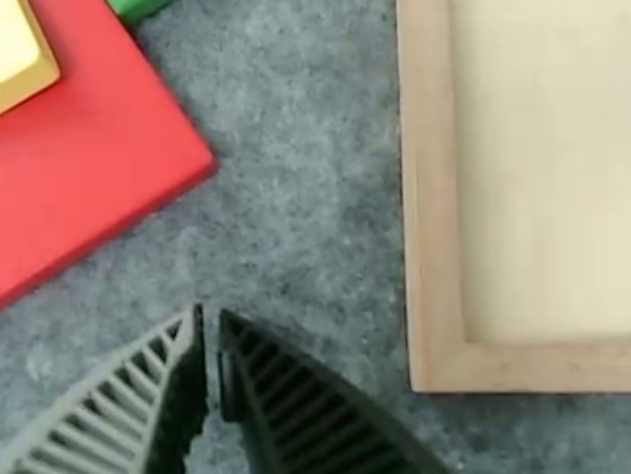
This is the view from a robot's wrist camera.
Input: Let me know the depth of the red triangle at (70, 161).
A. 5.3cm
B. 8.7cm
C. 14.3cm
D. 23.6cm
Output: C
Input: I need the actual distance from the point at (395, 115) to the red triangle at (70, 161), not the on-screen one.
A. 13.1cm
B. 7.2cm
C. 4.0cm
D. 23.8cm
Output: B
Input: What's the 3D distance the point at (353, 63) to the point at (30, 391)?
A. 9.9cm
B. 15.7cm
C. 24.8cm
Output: A
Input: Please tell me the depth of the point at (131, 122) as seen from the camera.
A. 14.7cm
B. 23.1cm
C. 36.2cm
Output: A
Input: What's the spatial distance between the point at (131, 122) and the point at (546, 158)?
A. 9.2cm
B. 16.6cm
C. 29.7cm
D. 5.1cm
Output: A
